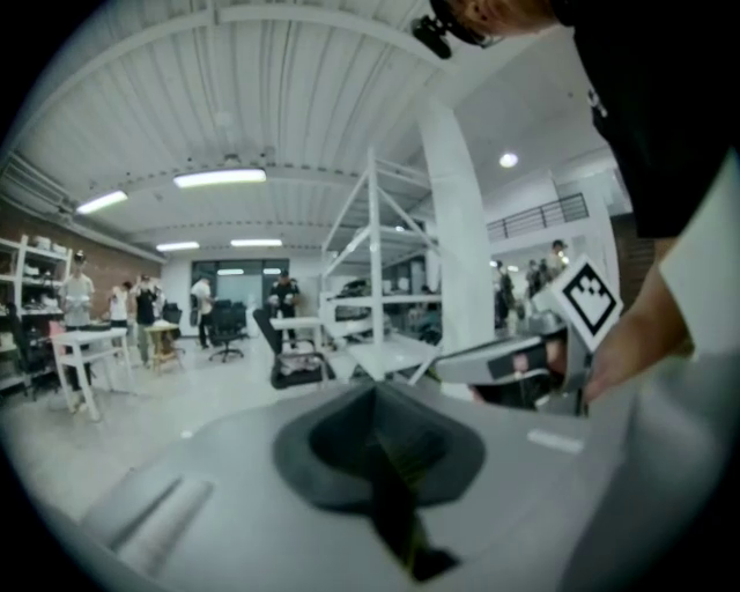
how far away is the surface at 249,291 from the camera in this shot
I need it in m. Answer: That's 4.706 metres.
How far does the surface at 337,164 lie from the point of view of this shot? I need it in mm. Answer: The camera is 2060 millimetres from the surface at 337,164.
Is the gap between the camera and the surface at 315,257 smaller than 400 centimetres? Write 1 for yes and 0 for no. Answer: 0
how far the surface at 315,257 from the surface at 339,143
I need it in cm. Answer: About 417.5 centimetres, straight-line.
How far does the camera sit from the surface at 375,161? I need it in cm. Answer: 93.7 centimetres, roughly.
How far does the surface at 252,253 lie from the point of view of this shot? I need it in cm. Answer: Depth: 475.1 centimetres.
